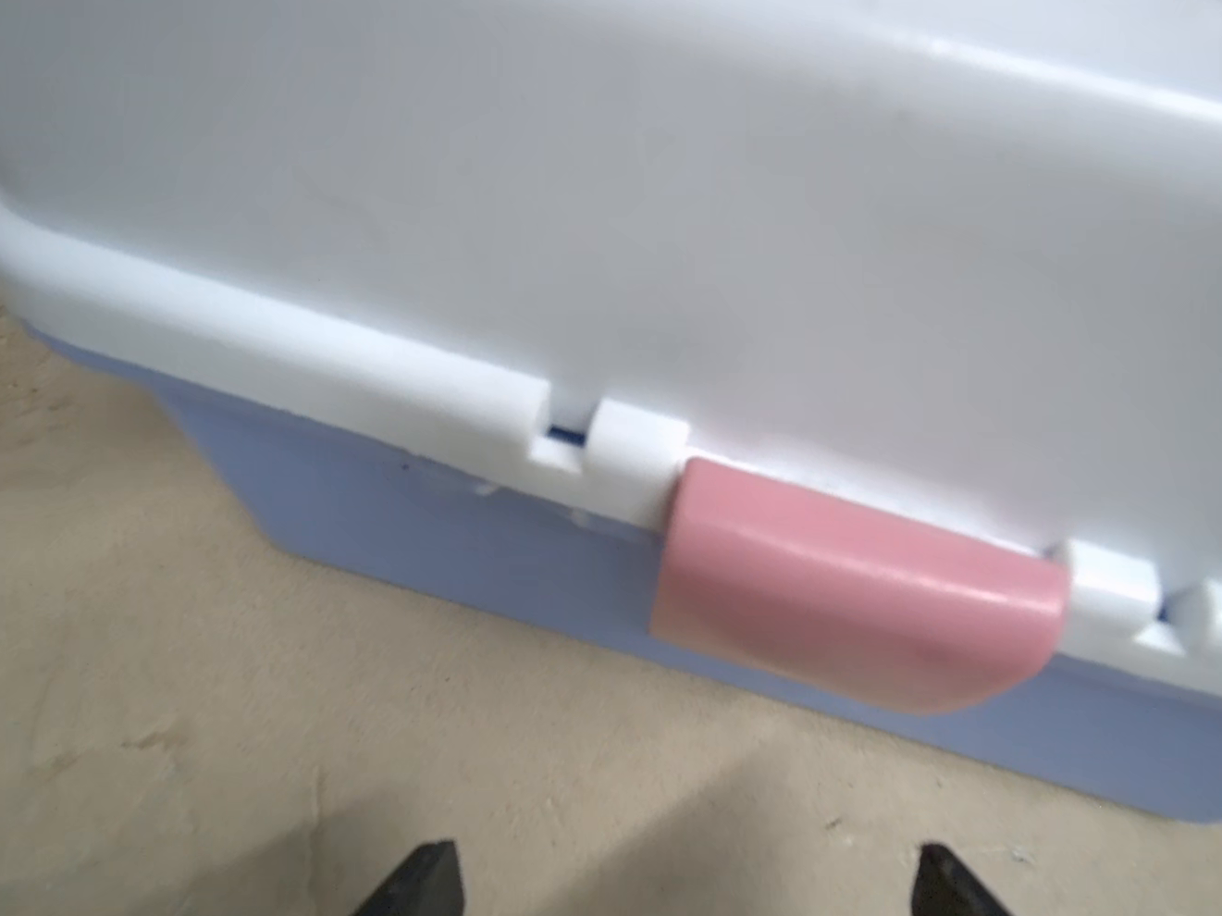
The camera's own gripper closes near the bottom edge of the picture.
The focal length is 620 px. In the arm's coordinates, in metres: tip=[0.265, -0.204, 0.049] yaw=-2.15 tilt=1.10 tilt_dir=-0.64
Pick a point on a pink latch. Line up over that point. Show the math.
Pink latch: at (857, 605)
Where the gripper would land: (652, 915)
Error right in the picture ≈ 0.017 m
Error up in the picture ≈ 0.023 m
Picture right, in the arm's axes = (cos(yaw), sin(yaw)) = (cos(-2.15), sin(-2.15)) = (-0.547, -0.837)
Picture up, in the arm's axes = (-sin(yaw), cos(yaw)) = (0.837, -0.547)
Move = error right × picture right + error up × picture up = 0.017 × (-0.547, -0.837) + 0.023 × (0.837, -0.547) = (0.010, -0.027) m
New position = tip + move = (0.265, -0.204) + (0.010, -0.027) = (0.275, -0.231) m
Distance to move = √(0.010² + (-0.027)²) = 0.029 m
Already lined up (within 0.02 m)? 0.029 ≥ 0.02, so no
